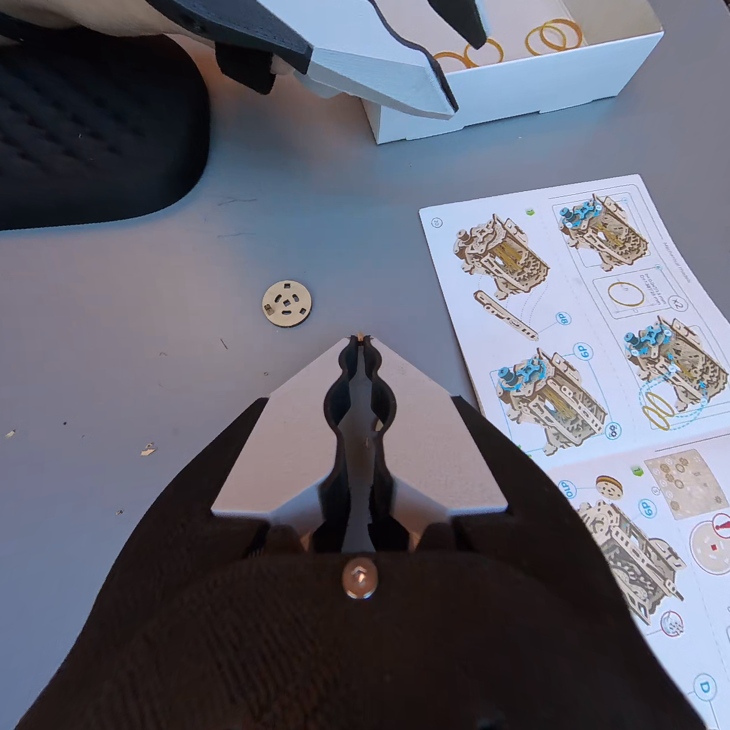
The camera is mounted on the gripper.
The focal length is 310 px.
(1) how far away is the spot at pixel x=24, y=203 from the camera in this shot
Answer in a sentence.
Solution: It's roughly 6.2 inches from the lens.
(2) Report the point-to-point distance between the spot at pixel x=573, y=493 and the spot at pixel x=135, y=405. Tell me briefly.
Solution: Best guess: 8.4 inches.
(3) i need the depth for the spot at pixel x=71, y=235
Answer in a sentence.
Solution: The depth is 6.7 inches.
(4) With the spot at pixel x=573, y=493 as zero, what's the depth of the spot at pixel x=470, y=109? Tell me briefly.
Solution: 1.6 inches farther.
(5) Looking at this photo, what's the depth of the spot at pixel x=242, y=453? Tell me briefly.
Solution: Maybe 3.0 inches.
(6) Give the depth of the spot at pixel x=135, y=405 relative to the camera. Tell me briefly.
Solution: 5.9 inches or so.
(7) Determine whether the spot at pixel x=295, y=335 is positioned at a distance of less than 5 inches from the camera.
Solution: No
